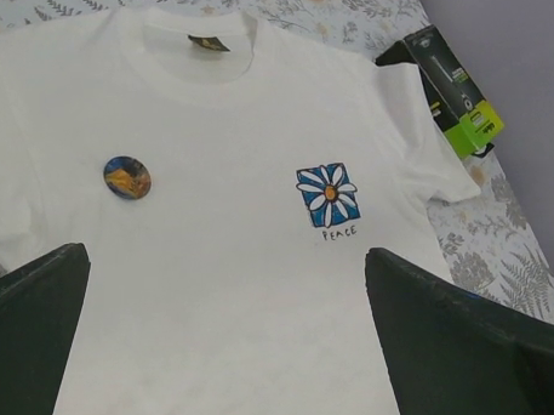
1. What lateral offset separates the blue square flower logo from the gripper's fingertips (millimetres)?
About 110 mm right.
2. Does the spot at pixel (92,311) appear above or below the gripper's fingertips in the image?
In the image, the spot at pixel (92,311) is below the gripper's fingertips.
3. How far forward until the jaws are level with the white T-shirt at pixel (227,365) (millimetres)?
Close to 70 mm.
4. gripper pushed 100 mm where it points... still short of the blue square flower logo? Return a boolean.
True
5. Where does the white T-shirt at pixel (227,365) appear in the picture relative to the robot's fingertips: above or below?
The white T-shirt at pixel (227,365) appears below the robot's fingertips in the picture.
